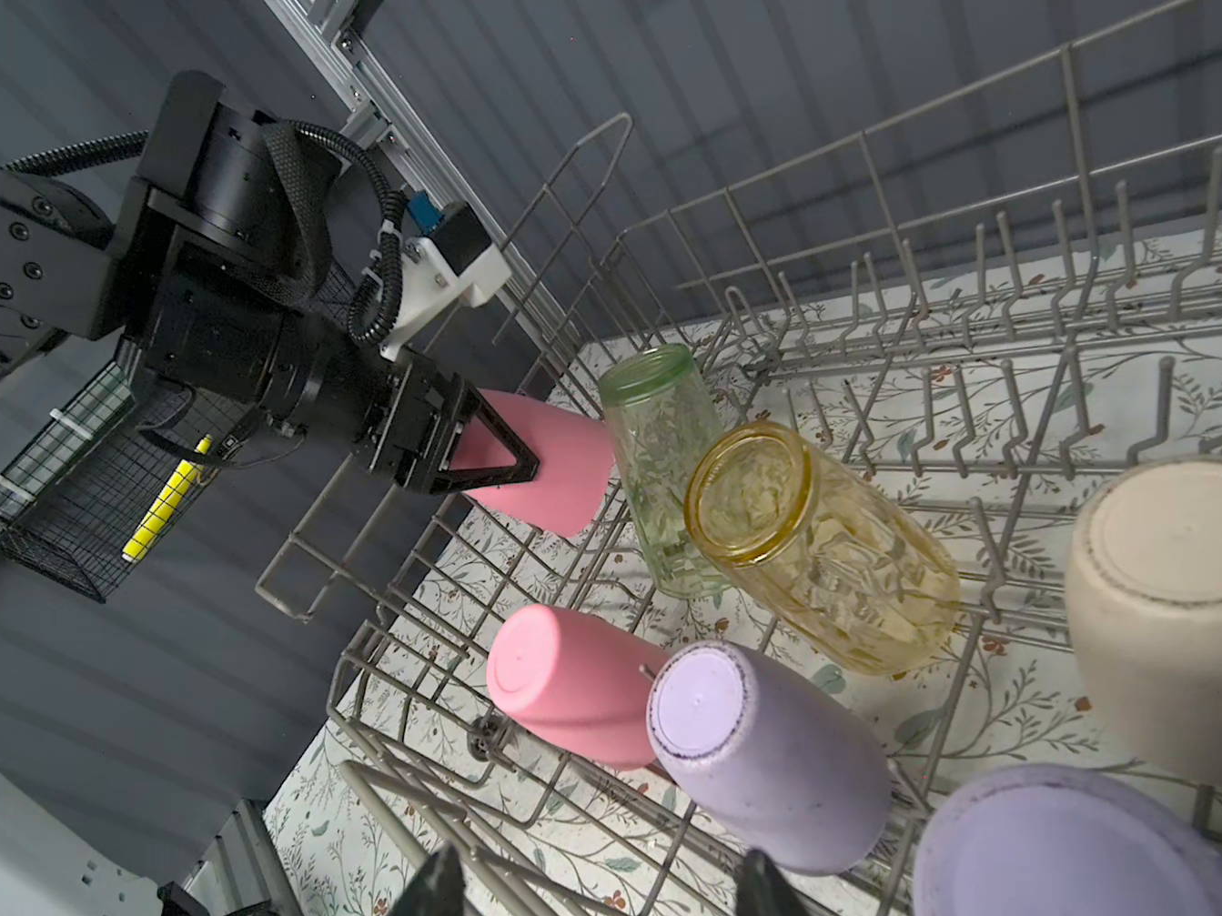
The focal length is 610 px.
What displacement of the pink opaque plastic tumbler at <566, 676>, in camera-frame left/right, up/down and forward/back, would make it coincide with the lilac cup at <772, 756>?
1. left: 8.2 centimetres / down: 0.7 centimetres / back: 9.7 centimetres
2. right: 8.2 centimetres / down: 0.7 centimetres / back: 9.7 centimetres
2
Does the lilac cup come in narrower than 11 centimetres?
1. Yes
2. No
1
